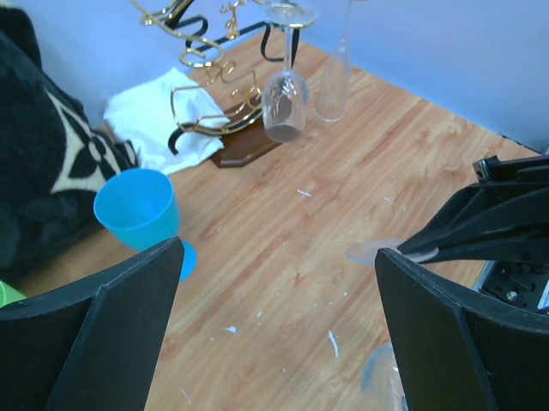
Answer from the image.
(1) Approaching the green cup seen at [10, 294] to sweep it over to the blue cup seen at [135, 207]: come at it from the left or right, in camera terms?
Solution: left
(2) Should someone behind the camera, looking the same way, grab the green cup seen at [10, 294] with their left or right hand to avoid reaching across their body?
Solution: left
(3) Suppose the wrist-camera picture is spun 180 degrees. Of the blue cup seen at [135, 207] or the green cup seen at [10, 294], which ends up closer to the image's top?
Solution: the green cup
